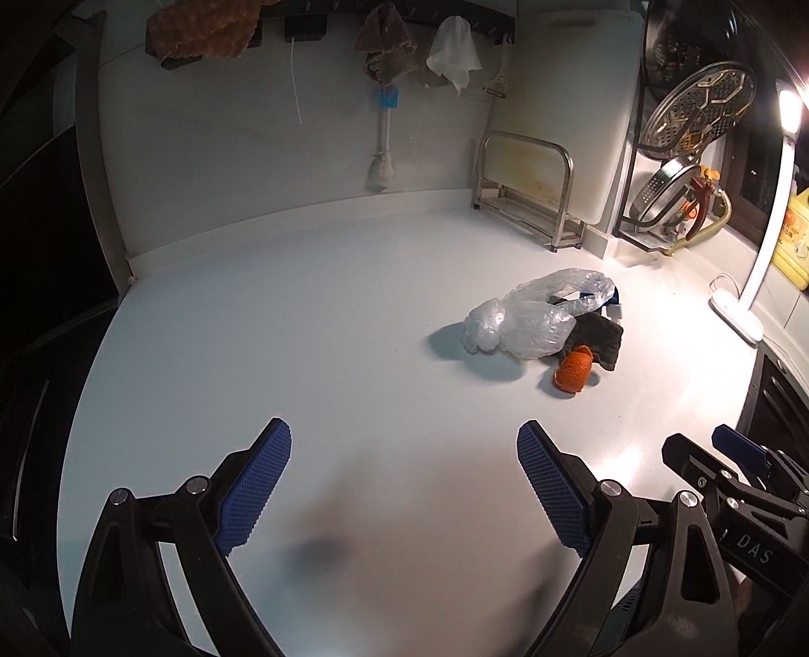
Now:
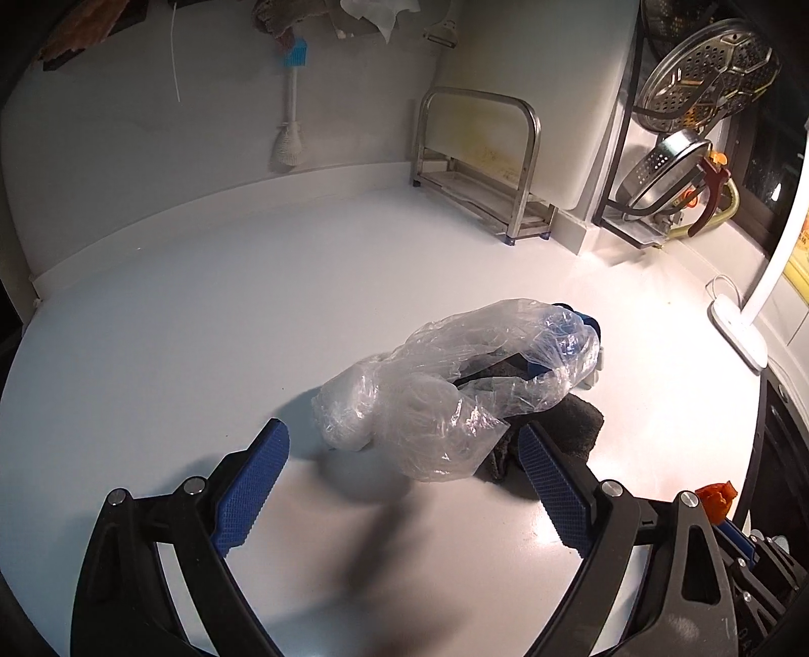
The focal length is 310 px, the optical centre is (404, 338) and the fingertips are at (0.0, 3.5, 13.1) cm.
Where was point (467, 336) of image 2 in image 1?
[545, 285]
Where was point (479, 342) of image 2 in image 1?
[552, 287]
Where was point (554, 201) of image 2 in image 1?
[583, 218]
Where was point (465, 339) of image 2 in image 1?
[545, 287]
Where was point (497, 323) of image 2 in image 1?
[560, 278]
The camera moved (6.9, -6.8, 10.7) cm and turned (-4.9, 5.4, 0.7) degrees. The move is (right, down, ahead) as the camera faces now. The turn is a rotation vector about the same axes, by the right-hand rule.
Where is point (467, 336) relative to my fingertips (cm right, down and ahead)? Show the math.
Same point in image 1: (545, 285)
Lens distortion: too large to triangulate
Depth ≈ 14.5 cm
Right of the camera = (x - centre x) · depth / focal length = (467 - 404) · 14.5 / 310 = 2.9 cm
Down from the camera = (y - centre y) · depth / focal length = (336 - 338) · 14.5 / 310 = -0.1 cm
Offset = (right, down, depth) - fingertips = (2.9, -0.1, 14.5) - (0.0, 3.5, 13.1) = (2.9, -3.6, 1.4) cm
Is that point where the fingertips would close? no
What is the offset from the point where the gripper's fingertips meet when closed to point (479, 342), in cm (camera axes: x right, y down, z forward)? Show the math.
Same point in image 1: (552, 287)
Lens distortion: too large to triangulate
Depth ≈ 14.0 cm
Right of the camera = (x - centre x) · depth / focal length = (479 - 404) · 14.0 / 310 = 3.4 cm
Down from the camera = (y - centre y) · depth / focal length = (342 - 338) · 14.0 / 310 = 0.2 cm
Offset = (right, down, depth) - fingertips = (3.4, 0.2, 14.0) - (0.0, 3.5, 13.1) = (3.4, -3.3, 0.9) cm
Is that point where the fingertips would close? no
